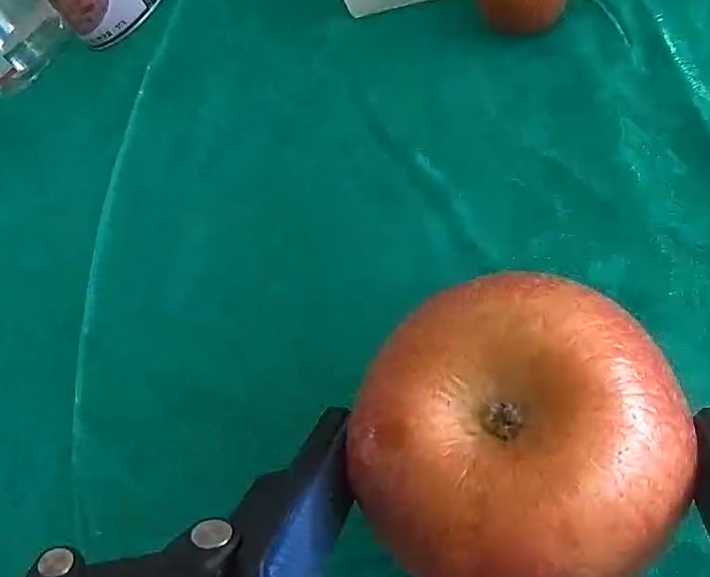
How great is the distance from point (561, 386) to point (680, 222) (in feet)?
0.270

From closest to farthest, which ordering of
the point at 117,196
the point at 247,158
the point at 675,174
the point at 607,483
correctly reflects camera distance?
1. the point at 607,483
2. the point at 675,174
3. the point at 247,158
4. the point at 117,196

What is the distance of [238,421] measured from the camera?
0.171 m

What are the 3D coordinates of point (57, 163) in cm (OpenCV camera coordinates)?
(-15.9, -6.0, 26.9)

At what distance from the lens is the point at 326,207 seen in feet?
0.608

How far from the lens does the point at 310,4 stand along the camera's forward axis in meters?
0.233

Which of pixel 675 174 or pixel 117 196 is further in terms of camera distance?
pixel 117 196

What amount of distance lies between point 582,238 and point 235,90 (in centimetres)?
15.4

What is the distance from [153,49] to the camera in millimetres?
270

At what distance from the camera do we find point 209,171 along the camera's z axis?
0.704ft

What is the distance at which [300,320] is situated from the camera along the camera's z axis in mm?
174

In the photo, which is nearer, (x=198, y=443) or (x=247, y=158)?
(x=198, y=443)

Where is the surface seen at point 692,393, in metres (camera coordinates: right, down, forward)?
(0.080, 0.027, 0.121)

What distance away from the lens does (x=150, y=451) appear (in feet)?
0.594

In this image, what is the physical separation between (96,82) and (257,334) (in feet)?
0.656

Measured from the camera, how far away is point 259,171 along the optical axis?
203 mm

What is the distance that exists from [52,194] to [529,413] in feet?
0.852

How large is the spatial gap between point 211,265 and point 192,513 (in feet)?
0.267

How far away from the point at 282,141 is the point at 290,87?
2.6cm

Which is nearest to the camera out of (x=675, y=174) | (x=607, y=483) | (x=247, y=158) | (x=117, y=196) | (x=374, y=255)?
(x=607, y=483)

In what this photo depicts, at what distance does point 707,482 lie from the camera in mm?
82

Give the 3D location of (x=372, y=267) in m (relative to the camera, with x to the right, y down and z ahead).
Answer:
(0.005, -0.006, 0.170)

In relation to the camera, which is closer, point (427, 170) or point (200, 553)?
point (200, 553)
